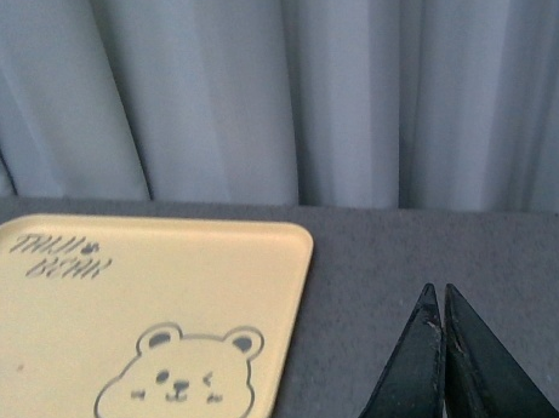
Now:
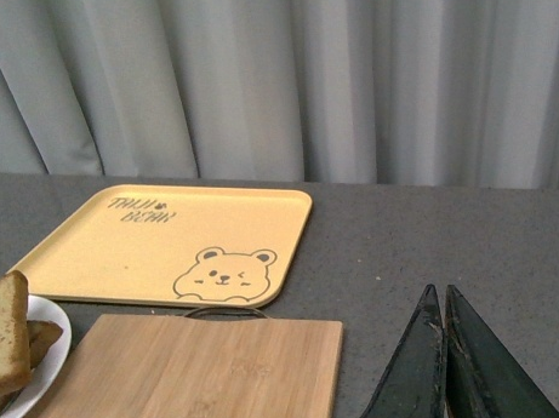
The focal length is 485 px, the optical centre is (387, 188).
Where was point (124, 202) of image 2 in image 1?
[36, 243]
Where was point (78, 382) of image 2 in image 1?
out of view
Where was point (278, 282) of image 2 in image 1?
[267, 396]
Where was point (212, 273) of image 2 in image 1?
[161, 376]
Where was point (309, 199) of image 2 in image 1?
[309, 237]
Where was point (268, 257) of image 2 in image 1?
[251, 343]
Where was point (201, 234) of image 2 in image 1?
[148, 299]
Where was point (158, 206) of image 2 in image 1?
[86, 249]
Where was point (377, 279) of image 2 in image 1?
hidden
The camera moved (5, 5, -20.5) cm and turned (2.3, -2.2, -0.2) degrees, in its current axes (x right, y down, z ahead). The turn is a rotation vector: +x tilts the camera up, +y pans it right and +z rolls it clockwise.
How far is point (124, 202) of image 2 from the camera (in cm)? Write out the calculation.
Match in image 1: (36, 243)
Lens distortion: small
With the camera's turn undone = (36, 243) rotated by (-2.3, 2.2, 0.2) degrees = (62, 260)
Disparity in x = 62 - 124 = -62 px
Pixels from centre = 62 - 387 = -325 px
Depth = (focal length · move right - pixels from centre · move ahead) / disparity = (485 · 5 - (-325) · (-20.5)) / (-62) = (2425 - 6662.5) / (-62) = -4237.5 / (-62) = 68.3 cm
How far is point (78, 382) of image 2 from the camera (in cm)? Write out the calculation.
Match in image 1: out of view, so can't triangulate
Estimated depth ≈ 40.4 cm
